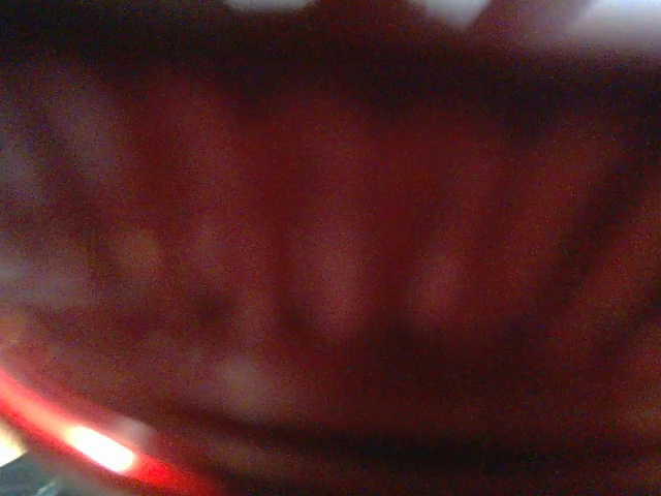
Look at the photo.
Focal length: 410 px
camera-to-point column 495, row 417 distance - 0.037 metres.
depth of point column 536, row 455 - 0.036 metres.
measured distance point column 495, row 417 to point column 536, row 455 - 0.005 metres.
